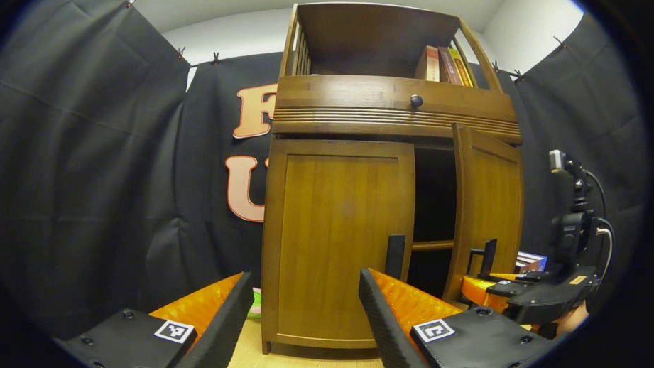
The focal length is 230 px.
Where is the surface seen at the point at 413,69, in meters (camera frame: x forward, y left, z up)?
(0.836, -0.399, 0.558)

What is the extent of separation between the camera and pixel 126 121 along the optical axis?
1.961 feet

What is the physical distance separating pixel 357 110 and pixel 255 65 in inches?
37.94

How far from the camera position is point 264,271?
411mm

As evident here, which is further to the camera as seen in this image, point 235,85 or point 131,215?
point 235,85

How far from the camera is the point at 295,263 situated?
415 mm

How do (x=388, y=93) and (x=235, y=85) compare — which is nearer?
(x=388, y=93)

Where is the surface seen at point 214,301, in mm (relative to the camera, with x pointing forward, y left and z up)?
(99, 60, -76)

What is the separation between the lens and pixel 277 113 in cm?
43.9

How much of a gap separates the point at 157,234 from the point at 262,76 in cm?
101.8

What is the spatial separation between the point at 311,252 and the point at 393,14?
0.89 m

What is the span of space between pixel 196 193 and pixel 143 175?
0.29 meters

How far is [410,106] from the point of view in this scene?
0.43 metres

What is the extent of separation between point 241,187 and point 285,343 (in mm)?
747

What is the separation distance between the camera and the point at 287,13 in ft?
4.66

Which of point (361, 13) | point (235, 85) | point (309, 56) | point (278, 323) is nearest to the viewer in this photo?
point (278, 323)

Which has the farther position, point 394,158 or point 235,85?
point 235,85

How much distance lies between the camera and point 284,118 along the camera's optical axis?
0.43m

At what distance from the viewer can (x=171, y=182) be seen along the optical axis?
2.846 feet

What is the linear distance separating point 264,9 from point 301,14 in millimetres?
1605

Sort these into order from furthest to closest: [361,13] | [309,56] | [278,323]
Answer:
1. [309,56]
2. [361,13]
3. [278,323]

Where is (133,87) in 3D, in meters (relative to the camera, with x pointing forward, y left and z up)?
(0.603, 0.800, 0.453)

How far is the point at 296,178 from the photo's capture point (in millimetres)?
431
